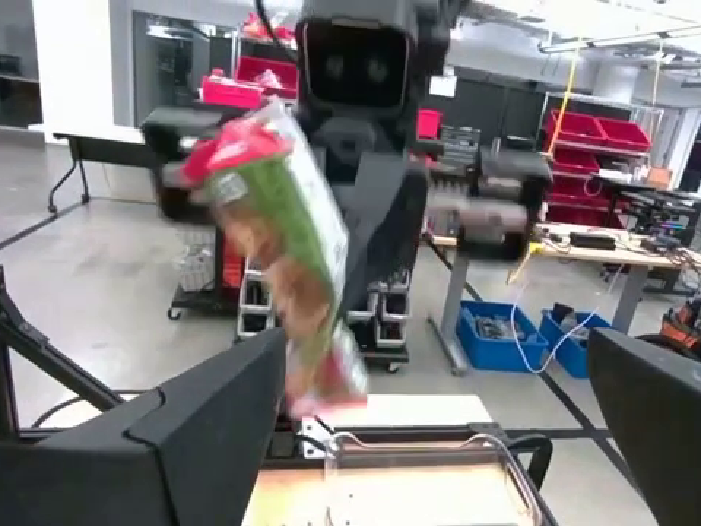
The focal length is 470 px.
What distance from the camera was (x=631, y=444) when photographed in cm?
8.5

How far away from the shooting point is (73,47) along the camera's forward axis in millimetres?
4793

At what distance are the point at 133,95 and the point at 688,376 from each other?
18.493 feet

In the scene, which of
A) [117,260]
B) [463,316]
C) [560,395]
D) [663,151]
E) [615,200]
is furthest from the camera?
[663,151]

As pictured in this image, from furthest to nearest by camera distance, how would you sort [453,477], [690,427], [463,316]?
1. [463,316]
2. [453,477]
3. [690,427]

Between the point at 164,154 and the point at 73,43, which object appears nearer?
the point at 164,154

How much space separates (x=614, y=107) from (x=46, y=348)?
5.892 meters

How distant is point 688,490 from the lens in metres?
0.071

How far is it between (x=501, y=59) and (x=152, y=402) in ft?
18.705

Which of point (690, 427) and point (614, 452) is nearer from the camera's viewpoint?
point (690, 427)

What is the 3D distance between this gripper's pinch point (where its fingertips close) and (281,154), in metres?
0.062

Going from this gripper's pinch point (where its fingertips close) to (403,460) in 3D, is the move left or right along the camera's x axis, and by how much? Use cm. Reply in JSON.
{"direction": "right", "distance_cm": 6.5}

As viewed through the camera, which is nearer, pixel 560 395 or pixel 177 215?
pixel 177 215

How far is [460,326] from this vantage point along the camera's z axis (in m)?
2.956

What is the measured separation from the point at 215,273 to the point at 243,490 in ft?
9.362

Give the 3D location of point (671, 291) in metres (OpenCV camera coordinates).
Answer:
(2.931, 0.261, 4.050)

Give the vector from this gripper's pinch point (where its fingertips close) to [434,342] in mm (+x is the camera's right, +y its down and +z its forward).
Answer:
(508, 476, 2795)

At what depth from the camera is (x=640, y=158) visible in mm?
4862

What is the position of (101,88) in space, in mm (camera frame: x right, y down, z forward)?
(-2460, -1736, 4917)

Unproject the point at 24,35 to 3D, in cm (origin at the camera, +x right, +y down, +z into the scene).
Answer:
(-321.1, -224.7, 496.0)

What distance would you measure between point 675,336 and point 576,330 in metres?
0.539

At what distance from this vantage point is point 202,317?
2.825 m

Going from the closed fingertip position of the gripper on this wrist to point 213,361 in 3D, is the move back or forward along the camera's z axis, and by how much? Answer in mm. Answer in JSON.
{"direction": "back", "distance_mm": 22}

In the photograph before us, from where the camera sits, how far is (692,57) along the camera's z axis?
5.073 meters

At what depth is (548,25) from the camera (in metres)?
5.027

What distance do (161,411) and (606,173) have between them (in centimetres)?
548.3

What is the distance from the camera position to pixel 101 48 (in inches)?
189.69
